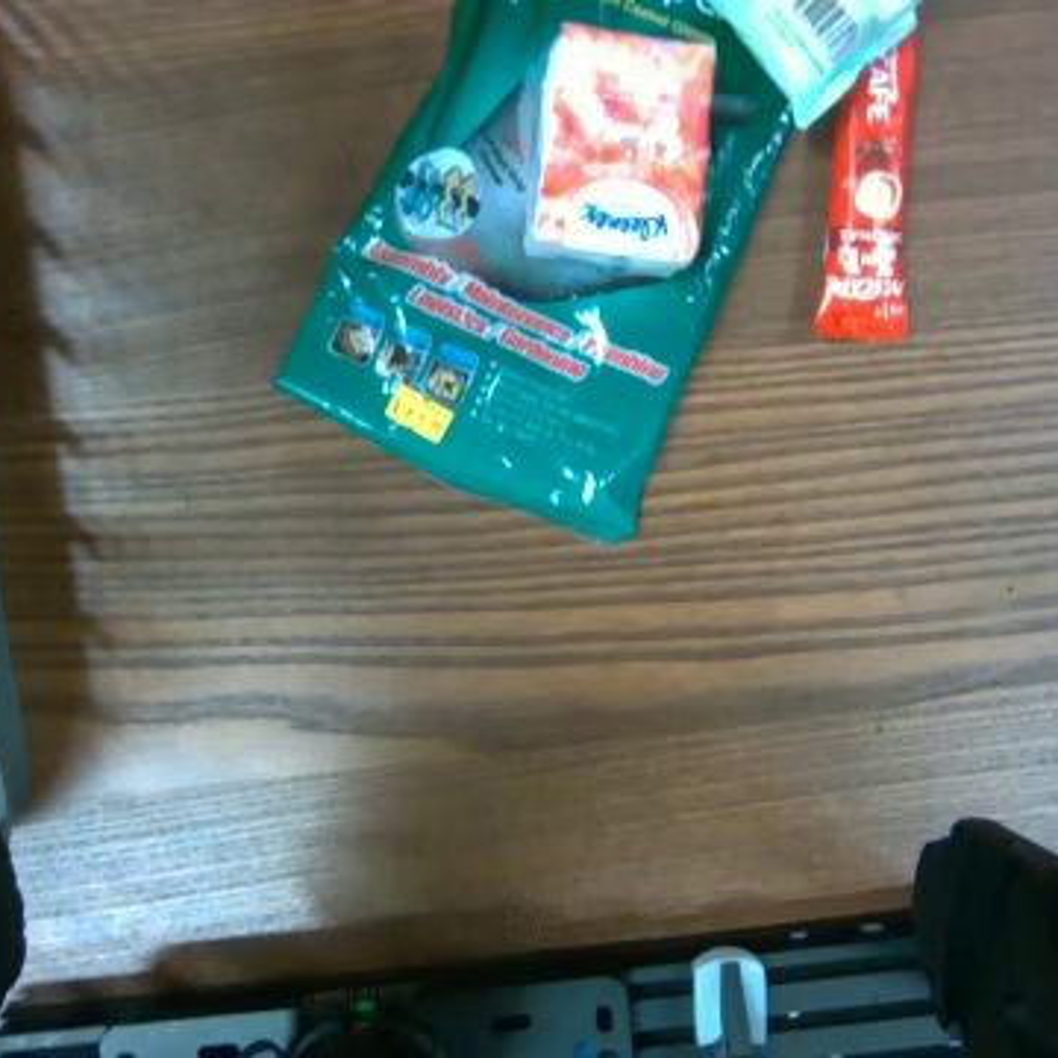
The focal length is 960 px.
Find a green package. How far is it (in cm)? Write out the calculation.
Position in the image: (489, 354)
Endpoints: (382, 168), (722, 301)
Apparent size = √((722 − 382)² + (301 − 168)²) = 365 px
Actual size ≈ 12.7 cm
Distance from the camera = focal length × actual size / apparent size = 960 × 12.7 / 365 = 33.4 cm
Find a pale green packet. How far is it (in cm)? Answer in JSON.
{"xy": [815, 42], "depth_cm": 31.3}
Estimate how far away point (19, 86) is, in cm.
34.4
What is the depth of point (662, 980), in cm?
35.0
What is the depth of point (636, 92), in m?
0.310
